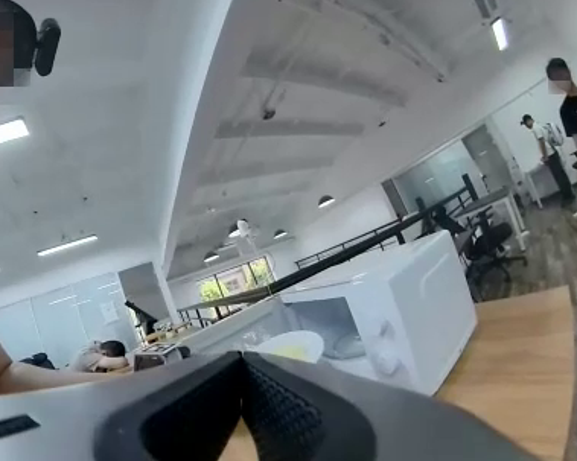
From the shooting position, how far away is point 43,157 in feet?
6.857

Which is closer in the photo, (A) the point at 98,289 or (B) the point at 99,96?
(B) the point at 99,96

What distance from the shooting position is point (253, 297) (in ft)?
4.713

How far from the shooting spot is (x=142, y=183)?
4.006 meters

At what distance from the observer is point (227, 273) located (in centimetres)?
598.3

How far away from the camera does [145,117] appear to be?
8.699 feet

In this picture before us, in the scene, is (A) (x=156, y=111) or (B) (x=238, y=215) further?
(B) (x=238, y=215)

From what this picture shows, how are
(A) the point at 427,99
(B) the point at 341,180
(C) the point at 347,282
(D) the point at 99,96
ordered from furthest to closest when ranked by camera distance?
(B) the point at 341,180 > (A) the point at 427,99 > (D) the point at 99,96 > (C) the point at 347,282

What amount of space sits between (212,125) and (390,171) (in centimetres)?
561.5

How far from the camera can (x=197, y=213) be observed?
5.597 meters

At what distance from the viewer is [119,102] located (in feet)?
7.202

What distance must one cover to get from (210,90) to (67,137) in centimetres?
269.1

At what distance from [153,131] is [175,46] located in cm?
138.9

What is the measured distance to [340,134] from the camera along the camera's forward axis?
5.467 meters

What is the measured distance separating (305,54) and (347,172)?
171.01 inches

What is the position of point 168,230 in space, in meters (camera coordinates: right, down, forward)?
(-1.710, -0.016, 3.007)

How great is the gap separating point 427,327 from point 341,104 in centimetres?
506.1

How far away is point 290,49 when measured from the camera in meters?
2.675

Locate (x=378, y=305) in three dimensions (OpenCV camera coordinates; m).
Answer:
(0.149, 0.119, 0.364)

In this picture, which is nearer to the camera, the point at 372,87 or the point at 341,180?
the point at 372,87

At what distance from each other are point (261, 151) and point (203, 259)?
3.202 m

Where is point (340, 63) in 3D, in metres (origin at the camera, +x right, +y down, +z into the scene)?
(0.892, -2.623, 3.266)

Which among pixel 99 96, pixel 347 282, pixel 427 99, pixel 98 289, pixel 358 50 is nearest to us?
pixel 347 282
